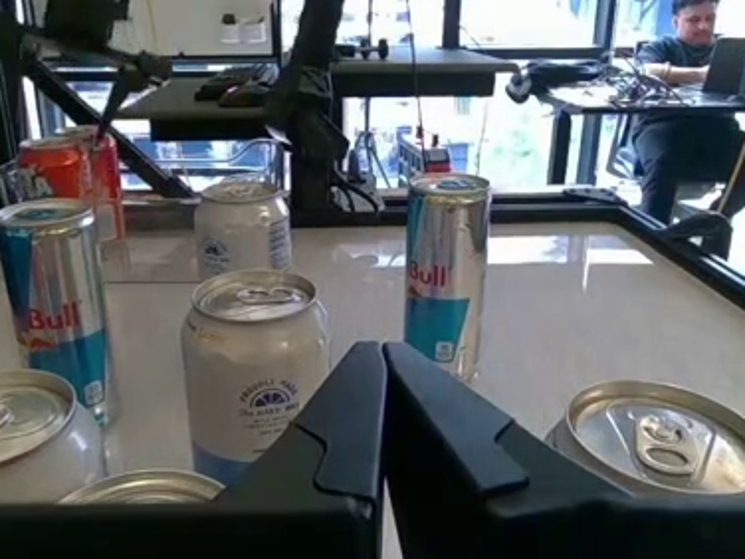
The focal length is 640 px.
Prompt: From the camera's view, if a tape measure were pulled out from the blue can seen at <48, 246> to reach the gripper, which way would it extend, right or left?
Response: Right.

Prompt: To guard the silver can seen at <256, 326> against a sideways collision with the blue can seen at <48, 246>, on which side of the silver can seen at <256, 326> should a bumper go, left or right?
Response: Left.

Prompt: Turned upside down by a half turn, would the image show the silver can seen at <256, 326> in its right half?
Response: Yes.

